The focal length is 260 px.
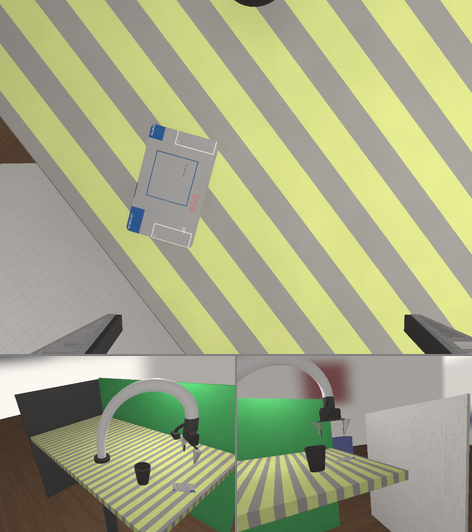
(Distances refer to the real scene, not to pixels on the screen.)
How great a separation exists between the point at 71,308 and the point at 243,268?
44.8 cm

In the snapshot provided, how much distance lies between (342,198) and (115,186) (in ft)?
0.575

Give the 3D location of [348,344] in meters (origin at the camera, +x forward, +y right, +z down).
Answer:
(0.204, 0.088, 0.130)

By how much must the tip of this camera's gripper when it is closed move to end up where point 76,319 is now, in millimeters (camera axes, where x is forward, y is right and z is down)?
(378, -299, 205)

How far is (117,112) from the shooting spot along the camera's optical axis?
201mm

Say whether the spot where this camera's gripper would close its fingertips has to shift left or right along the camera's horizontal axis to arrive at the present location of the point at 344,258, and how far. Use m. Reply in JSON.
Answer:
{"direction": "right", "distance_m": 0.073}

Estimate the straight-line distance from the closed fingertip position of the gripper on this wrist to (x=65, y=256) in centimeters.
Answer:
58.5

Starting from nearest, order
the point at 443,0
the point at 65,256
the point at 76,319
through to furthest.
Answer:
the point at 443,0, the point at 76,319, the point at 65,256

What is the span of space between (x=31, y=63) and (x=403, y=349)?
36.3 centimetres

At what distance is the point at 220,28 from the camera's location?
0.193 metres

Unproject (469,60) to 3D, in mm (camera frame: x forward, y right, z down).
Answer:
(186, 166, -83)

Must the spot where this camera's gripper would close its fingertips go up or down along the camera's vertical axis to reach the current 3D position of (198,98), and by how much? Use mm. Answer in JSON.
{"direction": "up", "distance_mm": 114}

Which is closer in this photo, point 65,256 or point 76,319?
point 76,319

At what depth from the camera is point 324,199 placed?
198mm

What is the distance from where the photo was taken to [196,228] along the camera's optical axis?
0.203 m

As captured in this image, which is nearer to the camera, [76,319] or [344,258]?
[344,258]

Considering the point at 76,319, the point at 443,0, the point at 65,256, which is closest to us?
the point at 443,0

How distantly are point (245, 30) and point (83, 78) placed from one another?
0.419 feet

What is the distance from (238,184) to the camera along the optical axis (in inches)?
7.88

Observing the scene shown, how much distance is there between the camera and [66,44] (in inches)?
7.86

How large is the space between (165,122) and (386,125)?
165mm

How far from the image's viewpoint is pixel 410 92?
0.189m

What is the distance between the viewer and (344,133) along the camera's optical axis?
7.62 inches

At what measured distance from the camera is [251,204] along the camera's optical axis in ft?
0.658

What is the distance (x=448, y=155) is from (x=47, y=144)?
0.304m

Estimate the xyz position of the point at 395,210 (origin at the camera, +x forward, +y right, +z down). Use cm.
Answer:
(19.5, 11.9, 2.5)
